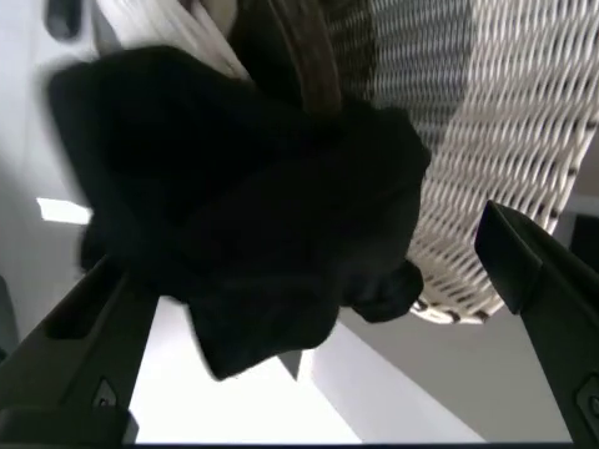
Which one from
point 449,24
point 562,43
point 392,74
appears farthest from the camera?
point 392,74

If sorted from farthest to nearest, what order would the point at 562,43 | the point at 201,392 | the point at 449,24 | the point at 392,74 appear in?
1. the point at 201,392
2. the point at 392,74
3. the point at 449,24
4. the point at 562,43

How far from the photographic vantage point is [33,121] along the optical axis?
1.709 feet

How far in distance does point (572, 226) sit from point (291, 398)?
2.512 feet

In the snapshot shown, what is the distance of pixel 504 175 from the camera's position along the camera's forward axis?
336 mm

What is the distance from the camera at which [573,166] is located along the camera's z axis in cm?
29.1

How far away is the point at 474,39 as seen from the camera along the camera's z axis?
388 mm

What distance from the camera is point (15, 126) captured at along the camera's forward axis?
1.688 ft

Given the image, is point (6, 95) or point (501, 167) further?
point (6, 95)

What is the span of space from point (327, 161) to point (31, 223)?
0.541 meters

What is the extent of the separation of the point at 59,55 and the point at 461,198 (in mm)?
520

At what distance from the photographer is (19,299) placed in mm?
556

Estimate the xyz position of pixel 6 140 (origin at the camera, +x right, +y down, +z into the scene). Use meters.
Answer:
(-0.377, -0.109, 0.514)

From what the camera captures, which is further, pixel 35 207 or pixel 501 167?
pixel 35 207

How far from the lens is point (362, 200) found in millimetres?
156

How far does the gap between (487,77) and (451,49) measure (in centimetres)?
6.0

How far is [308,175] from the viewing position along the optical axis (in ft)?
0.494

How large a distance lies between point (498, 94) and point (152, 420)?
26.82 inches

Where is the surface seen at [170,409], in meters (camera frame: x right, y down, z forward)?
(-0.218, 0.313, 0.677)

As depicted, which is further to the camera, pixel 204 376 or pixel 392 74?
pixel 204 376

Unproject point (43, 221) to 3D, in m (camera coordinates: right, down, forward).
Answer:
(-0.351, -0.004, 0.549)

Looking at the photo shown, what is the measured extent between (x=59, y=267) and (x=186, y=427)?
345 millimetres

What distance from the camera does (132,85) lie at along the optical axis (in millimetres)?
139
